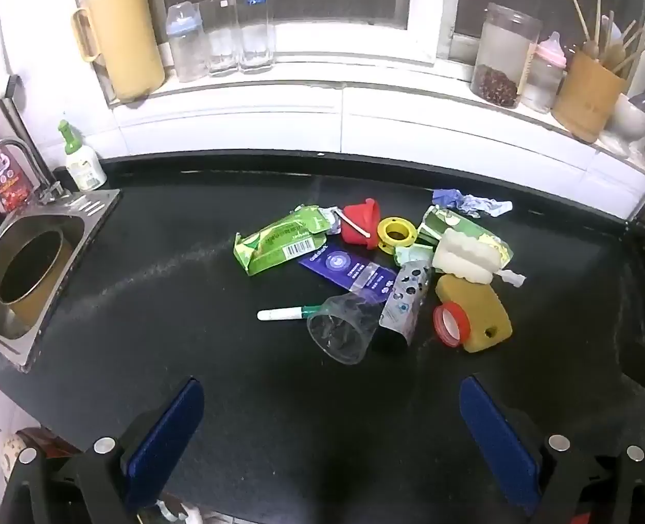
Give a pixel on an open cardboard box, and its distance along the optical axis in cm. I'd need a view that shows the open cardboard box, and this one doesn't.
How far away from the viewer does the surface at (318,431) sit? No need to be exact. 29cm.
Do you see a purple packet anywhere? Yes.
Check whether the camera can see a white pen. Yes.
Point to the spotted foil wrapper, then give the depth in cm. (404,299), 34cm
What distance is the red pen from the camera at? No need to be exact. I can't tell, because I don't see any red pen.
